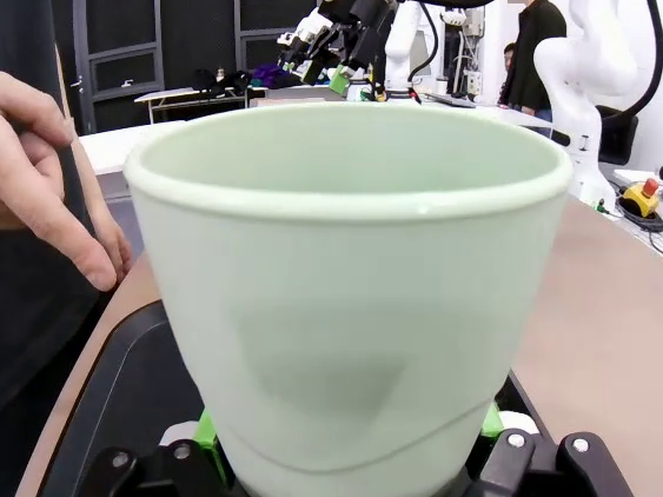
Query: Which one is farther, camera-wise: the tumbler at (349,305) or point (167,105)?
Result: Point (167,105).
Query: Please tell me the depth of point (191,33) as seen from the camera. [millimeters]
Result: 3963 mm.
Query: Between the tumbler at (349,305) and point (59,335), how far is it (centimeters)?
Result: 38.0 cm.
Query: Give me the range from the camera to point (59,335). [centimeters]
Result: 33.0 cm.
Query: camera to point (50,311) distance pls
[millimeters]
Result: 325 mm.
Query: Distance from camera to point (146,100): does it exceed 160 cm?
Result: Yes.
